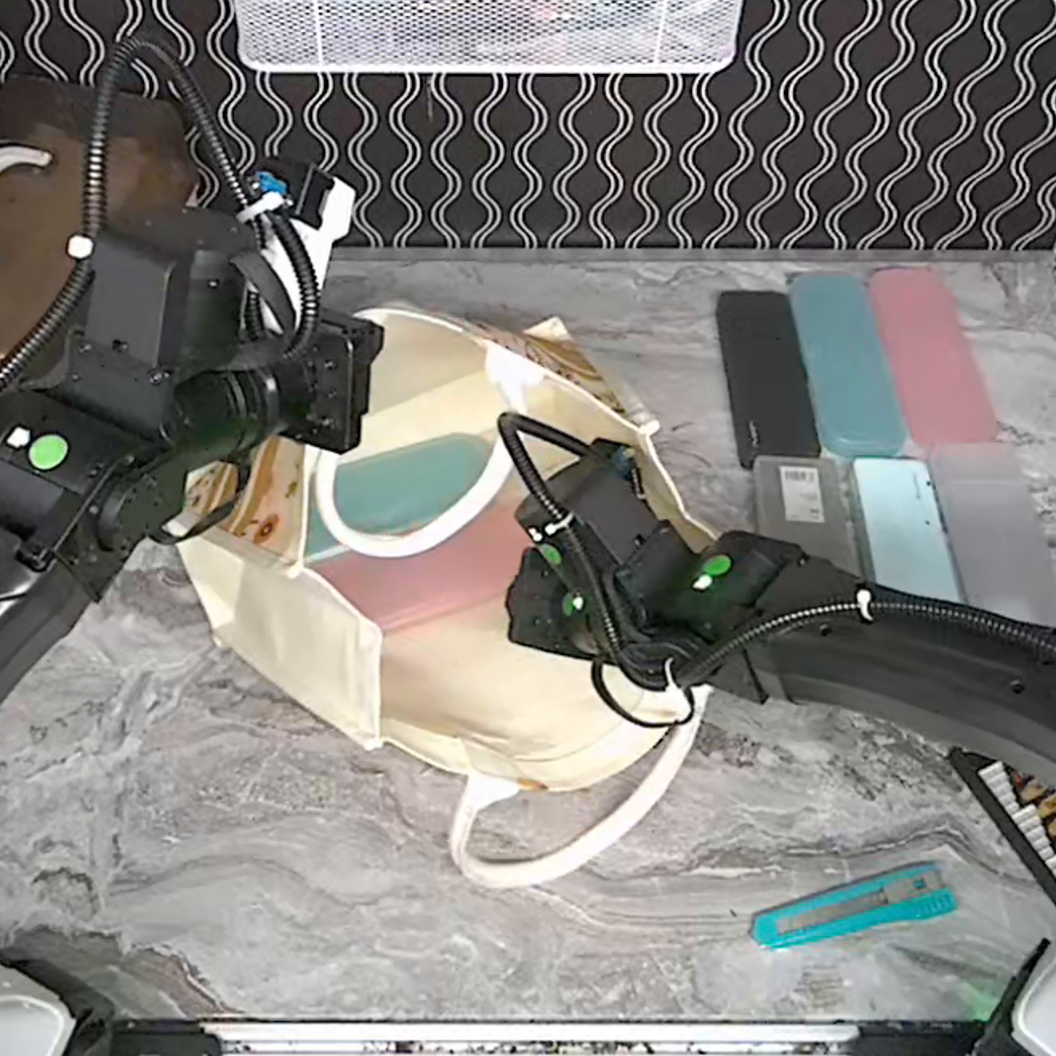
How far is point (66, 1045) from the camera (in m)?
0.649
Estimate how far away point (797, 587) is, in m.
0.618
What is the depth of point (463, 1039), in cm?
78.7
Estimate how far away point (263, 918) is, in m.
0.831
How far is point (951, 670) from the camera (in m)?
0.528
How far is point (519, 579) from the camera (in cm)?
78.5
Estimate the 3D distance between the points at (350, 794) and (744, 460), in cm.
44.6
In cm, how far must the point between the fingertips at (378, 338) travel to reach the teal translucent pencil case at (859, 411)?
56.1
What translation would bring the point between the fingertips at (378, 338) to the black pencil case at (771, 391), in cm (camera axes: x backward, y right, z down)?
-40.1, 34.5, 3.5
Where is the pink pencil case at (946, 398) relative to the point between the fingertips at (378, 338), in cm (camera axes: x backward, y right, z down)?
-40.2, 50.8, 4.1
